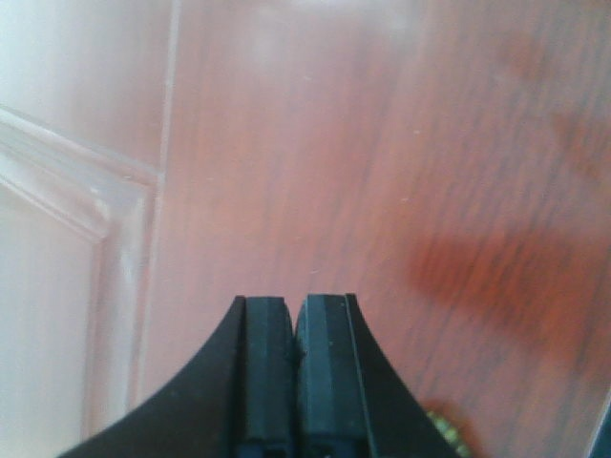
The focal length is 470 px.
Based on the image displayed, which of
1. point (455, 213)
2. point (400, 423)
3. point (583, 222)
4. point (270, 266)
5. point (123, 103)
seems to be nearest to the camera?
point (400, 423)

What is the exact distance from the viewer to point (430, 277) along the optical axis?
143 millimetres

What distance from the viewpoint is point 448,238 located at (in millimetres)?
137

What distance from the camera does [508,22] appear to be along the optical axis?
0.390ft

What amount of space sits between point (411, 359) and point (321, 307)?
0.212ft

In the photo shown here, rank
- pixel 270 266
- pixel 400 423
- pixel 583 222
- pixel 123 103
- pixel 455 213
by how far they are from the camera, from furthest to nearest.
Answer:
1. pixel 123 103
2. pixel 270 266
3. pixel 455 213
4. pixel 583 222
5. pixel 400 423

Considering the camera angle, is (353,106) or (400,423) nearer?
(400,423)

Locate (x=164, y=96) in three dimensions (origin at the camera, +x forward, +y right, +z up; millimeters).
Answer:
(200, -55, 47)

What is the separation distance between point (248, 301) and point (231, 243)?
0.087 metres

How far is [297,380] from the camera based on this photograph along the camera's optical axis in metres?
0.088

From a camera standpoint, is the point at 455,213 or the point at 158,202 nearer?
the point at 455,213

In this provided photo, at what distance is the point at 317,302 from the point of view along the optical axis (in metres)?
0.104

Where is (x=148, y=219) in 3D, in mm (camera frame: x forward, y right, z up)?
(224, -69, -5)

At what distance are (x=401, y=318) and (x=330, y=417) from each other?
0.081 metres

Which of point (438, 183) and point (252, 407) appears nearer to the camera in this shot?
point (252, 407)

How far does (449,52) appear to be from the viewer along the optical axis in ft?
0.421

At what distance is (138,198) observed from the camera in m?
0.226

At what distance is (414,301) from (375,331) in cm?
1.8

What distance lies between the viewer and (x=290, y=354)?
9.3 centimetres

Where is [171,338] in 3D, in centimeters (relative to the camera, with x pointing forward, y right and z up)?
(22.8, -5.9, -6.2)

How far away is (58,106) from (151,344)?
5.17 inches

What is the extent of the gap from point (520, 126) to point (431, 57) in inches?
1.20

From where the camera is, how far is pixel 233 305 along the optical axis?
0.349 feet
